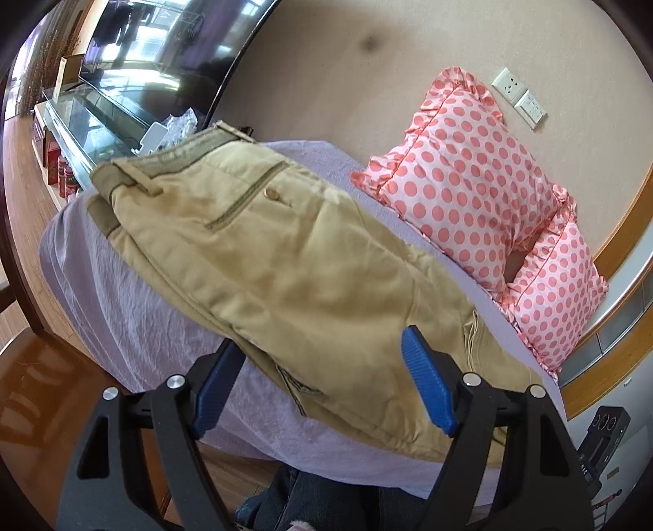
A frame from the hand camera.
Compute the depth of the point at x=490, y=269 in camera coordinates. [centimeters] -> 48.4 cm.
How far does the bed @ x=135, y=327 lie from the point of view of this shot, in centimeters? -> 13.5 cm.
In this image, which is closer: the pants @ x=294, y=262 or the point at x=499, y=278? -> The pants @ x=294, y=262.
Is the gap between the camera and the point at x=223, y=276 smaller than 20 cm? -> Yes.
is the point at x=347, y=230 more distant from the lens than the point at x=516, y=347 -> No.
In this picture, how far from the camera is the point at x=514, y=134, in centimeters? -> 46.2 cm.
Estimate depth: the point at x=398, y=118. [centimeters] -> 55.7 cm.
